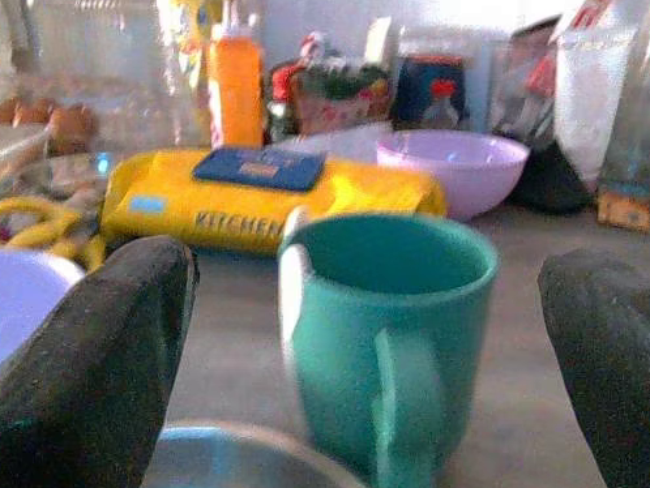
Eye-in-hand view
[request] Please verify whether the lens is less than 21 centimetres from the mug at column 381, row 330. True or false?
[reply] true
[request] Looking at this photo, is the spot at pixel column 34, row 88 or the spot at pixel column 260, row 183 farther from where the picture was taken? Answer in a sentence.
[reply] Of the spot at pixel column 34, row 88 and the spot at pixel column 260, row 183, the one with the larger depth is the spot at pixel column 34, row 88.
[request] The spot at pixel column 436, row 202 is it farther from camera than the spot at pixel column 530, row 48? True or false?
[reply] false
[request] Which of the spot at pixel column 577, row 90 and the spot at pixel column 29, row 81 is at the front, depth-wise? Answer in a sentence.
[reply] In the comparison between the spot at pixel column 577, row 90 and the spot at pixel column 29, row 81, the closer to the camera is the spot at pixel column 577, row 90.
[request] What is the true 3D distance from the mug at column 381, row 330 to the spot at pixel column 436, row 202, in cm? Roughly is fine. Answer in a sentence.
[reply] The mug at column 381, row 330 and the spot at pixel column 436, row 202 sit about 23 centimetres from each other.
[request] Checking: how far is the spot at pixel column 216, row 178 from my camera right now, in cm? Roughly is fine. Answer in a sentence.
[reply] From where the picture was taken, the spot at pixel column 216, row 178 is about 39 centimetres away.
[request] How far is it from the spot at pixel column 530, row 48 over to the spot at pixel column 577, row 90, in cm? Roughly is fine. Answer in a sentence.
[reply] The spot at pixel column 577, row 90 lies at a distance from the spot at pixel column 530, row 48 of about 7 centimetres.
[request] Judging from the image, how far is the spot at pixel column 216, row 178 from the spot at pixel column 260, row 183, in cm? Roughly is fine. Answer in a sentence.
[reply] The straight-line distance between the spot at pixel column 216, row 178 and the spot at pixel column 260, row 183 is 4 centimetres.
